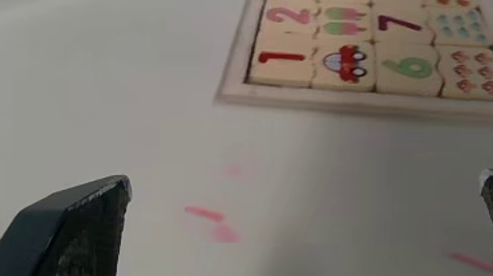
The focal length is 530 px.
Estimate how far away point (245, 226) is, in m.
0.18
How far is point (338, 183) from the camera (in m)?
0.19
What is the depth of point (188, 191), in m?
0.19
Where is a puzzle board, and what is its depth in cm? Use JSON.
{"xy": [368, 17], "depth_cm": 26.6}
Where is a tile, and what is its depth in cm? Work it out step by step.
Pixel: (407, 67)
Endpoints: (377, 67), (437, 71)
Size in pixels = √((437 − 377)² + (71 − 67)²) = 60 px
True size ≈ 2.7 cm
Depth = focal length × true size ÷ size in pixels = 530 × 2.7 ÷ 60 = 23.9 cm
